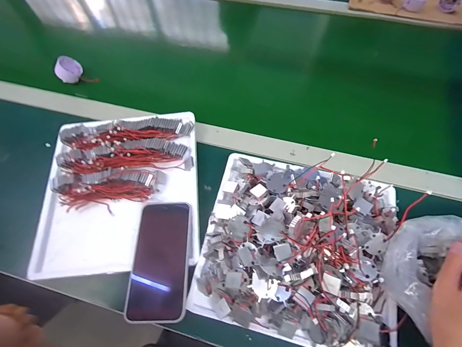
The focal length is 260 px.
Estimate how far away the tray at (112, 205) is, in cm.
43.0
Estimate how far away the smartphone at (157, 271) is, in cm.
37.4
